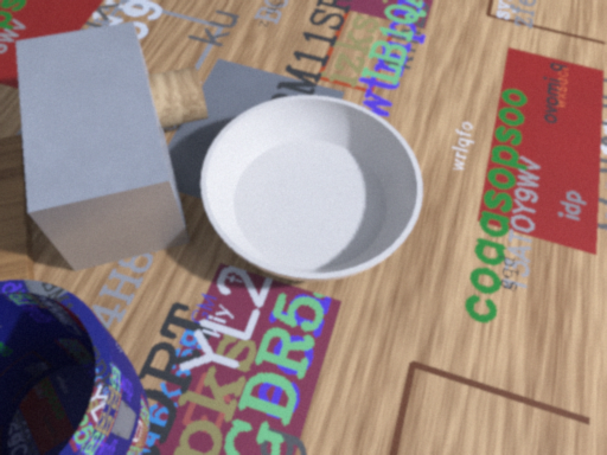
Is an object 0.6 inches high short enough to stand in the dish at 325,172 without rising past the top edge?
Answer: Yes.
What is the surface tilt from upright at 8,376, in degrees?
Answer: 5 deg.
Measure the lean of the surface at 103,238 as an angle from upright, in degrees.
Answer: 0 deg.
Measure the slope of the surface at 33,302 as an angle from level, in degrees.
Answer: 90 deg.
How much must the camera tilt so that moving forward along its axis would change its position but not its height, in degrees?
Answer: 60 deg.
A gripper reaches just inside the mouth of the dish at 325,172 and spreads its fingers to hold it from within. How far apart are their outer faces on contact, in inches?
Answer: 4.5 inches.
